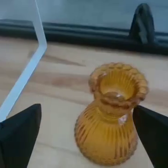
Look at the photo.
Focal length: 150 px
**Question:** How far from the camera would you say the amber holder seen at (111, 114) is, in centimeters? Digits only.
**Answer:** 10.7

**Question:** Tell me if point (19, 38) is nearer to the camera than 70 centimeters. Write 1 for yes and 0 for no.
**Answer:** 1

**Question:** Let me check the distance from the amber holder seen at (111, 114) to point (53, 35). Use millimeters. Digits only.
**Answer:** 205

